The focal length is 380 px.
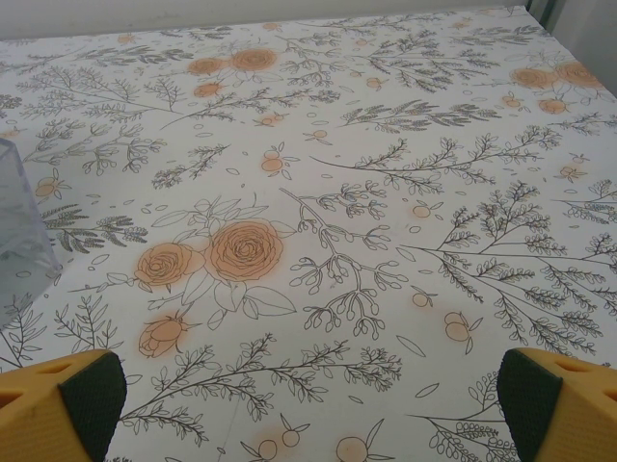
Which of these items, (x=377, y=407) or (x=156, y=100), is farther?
(x=156, y=100)

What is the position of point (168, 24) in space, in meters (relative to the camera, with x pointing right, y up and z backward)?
(-0.159, 0.232, -0.424)

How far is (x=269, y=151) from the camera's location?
24.6 cm

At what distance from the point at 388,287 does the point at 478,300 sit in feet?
0.135

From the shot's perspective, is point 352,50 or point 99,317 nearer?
point 99,317

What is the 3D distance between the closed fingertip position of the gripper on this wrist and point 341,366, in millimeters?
68

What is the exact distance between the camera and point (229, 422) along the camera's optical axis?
14.5cm

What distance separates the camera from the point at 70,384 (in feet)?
0.246

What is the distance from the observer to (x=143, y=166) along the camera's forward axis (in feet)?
0.793

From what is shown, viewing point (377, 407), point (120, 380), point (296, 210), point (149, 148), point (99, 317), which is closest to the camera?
point (120, 380)

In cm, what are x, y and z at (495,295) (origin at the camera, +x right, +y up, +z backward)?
(8.6, -3.0, -17.5)

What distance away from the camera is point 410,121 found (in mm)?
261

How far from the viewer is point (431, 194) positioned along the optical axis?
0.216 metres

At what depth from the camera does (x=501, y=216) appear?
0.670 ft

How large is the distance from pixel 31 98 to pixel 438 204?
1.046ft

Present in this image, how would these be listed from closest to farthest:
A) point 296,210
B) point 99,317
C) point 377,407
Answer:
point 377,407
point 99,317
point 296,210

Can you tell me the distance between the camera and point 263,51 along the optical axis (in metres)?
0.334

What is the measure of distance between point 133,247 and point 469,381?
0.566ft

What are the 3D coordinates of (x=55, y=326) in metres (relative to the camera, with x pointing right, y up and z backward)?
(-0.117, -0.044, -0.173)

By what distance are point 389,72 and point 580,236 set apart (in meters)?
0.186

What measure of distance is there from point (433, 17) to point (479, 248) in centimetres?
27.9

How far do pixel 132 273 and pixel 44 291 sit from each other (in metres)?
0.042

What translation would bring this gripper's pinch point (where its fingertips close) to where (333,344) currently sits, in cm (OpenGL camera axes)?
(1.0, -1.5, -6.9)

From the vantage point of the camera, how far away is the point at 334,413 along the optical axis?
5.71 inches

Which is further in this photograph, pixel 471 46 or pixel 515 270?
pixel 471 46

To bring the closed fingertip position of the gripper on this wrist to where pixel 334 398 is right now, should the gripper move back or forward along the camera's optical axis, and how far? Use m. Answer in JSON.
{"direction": "forward", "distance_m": 0.055}

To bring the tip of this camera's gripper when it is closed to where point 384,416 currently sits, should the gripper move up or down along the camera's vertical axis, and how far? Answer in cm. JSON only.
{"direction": "down", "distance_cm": 3.7}
